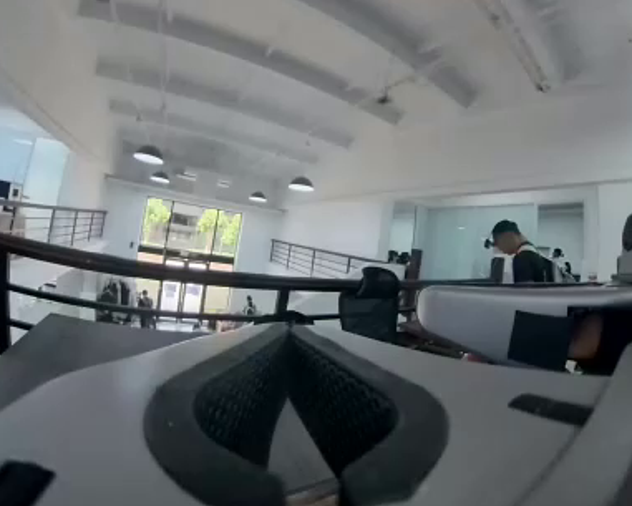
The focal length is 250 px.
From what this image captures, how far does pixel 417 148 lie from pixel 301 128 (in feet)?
8.137

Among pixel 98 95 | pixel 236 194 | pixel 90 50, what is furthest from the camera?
pixel 236 194

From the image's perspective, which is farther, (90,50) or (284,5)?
(90,50)

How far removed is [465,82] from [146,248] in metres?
8.049

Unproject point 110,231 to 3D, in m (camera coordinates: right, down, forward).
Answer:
(-5.650, -0.373, 5.643)

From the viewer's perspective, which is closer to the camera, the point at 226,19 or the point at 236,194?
the point at 226,19

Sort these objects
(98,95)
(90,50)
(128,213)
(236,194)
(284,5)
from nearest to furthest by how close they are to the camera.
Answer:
(284,5) → (90,50) → (98,95) → (128,213) → (236,194)

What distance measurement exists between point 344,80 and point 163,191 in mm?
5469

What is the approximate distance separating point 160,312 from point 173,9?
11.831ft

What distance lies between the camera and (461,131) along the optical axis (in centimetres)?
370.7

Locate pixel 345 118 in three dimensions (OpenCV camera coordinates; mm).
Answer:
(680, -2769, 4757)

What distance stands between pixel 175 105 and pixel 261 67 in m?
2.534

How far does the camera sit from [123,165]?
17.921 ft

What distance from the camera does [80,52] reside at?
2.081 metres

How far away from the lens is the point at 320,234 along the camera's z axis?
6450 mm

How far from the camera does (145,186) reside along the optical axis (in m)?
5.770

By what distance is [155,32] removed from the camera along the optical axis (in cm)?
208.7

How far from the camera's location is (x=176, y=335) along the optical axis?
0.968 meters

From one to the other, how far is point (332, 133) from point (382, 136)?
1161mm

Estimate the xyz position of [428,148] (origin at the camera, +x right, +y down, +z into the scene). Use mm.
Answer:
(2120, -1840, 4207)

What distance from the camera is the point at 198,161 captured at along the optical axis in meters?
6.195

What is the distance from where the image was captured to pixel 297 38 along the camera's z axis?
8.561 feet

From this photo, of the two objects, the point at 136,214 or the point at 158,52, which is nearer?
the point at 158,52
